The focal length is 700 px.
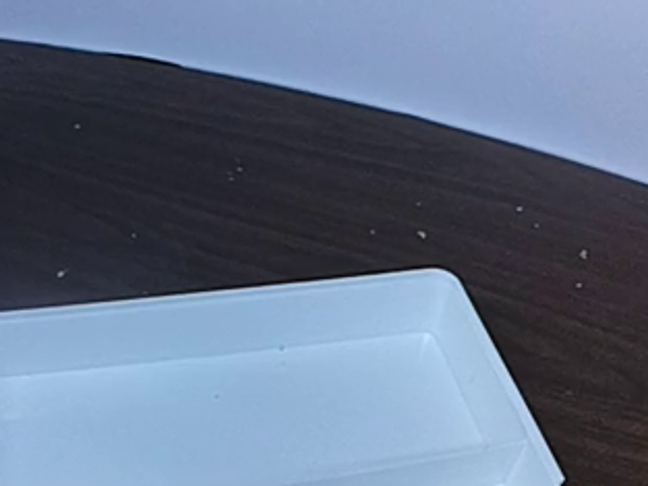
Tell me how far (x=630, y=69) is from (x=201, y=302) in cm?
40.6

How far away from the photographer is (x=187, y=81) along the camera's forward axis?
0.61 metres

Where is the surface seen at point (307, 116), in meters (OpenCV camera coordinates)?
(-0.013, -0.104, 0.573)

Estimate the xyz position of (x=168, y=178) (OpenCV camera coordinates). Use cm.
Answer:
(-10.7, -4.5, 47.9)

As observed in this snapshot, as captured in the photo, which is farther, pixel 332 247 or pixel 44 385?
pixel 332 247

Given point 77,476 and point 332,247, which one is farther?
point 332,247

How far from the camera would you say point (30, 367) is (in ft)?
1.05

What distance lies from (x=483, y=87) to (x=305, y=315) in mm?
323

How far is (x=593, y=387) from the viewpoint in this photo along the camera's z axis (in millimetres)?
360

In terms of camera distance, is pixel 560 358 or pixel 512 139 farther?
pixel 512 139

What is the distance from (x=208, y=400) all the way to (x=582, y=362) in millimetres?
208

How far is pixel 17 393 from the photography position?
1.027 feet

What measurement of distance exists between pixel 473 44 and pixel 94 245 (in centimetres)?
34.6

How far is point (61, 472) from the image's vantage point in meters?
0.28

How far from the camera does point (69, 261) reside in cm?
40.1

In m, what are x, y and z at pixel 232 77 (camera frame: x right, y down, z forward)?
(-0.082, -0.151, 0.623)

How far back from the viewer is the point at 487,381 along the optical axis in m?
0.32

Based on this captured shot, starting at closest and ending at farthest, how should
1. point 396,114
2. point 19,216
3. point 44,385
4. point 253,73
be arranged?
point 44,385, point 19,216, point 396,114, point 253,73

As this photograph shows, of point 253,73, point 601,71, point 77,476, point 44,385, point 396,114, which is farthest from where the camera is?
point 253,73

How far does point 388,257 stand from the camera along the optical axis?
17.02 inches

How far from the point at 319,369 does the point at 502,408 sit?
9.4 centimetres

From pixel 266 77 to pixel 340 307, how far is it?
0.35 meters

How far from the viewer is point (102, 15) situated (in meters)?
0.66
